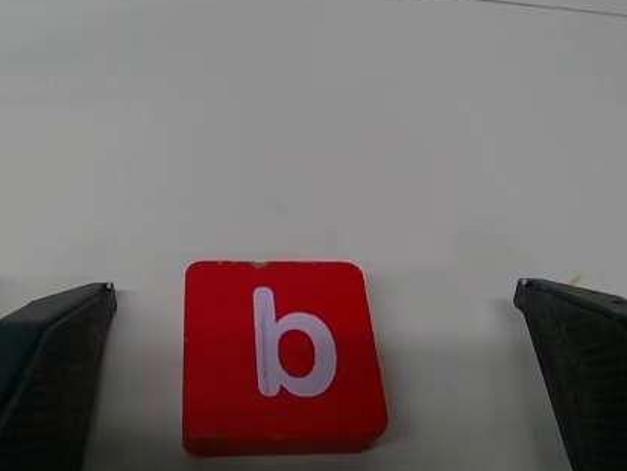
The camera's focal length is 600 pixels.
(1) Between pixel (462, 420) and pixel (76, 401), which is at greater depth?
A. pixel (462, 420)
B. pixel (76, 401)
Solution: A. pixel (462, 420)
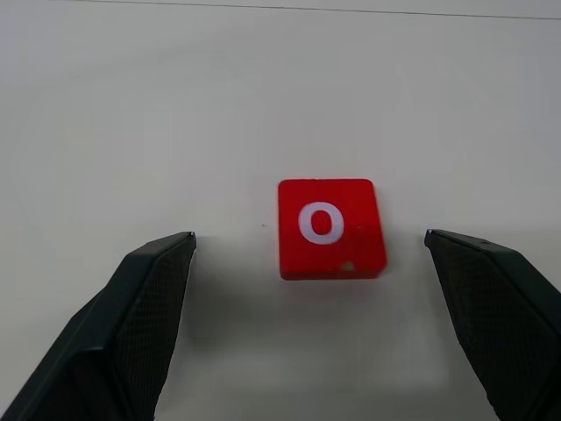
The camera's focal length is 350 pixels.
(2) Between pixel (432, 268) and pixel (133, 303), which is at greater depth?
A. pixel (133, 303)
B. pixel (432, 268)
Solution: B. pixel (432, 268)
